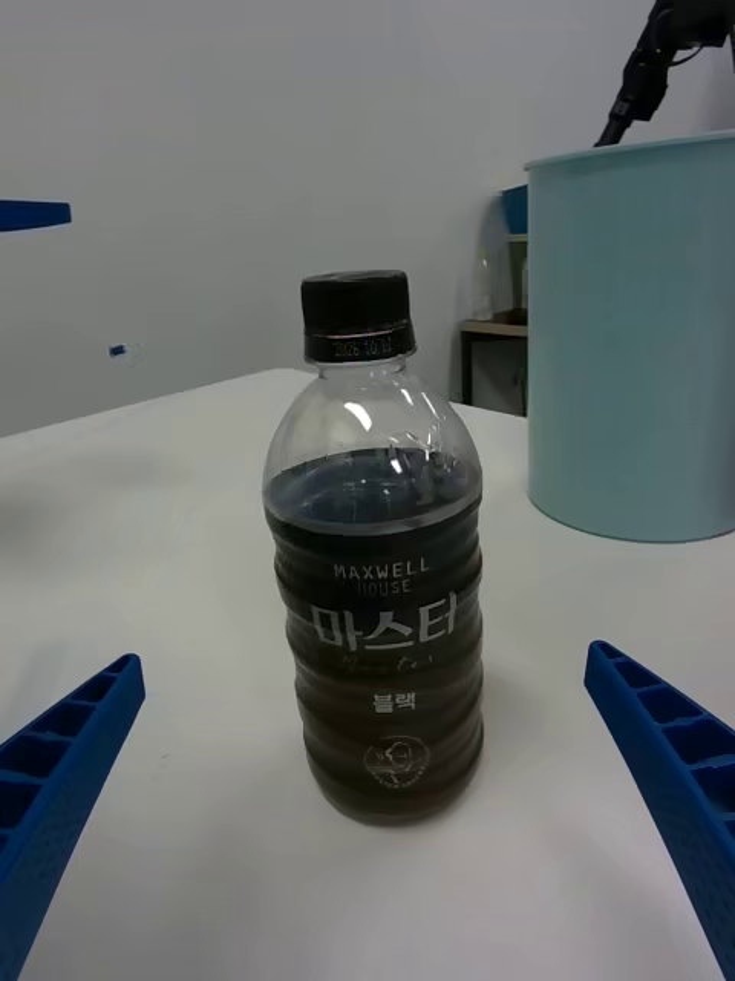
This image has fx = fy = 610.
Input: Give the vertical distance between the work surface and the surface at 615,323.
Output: 13.4 cm
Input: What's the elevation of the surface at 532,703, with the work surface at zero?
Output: 0.0 cm
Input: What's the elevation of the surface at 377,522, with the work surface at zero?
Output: 12.2 cm
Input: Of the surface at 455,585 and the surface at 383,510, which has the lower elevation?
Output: The surface at 455,585
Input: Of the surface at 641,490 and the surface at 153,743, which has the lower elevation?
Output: The surface at 153,743
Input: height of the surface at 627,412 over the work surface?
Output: 8.3 cm
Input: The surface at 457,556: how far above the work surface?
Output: 10.3 cm
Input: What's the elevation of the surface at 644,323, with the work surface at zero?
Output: 13.4 cm
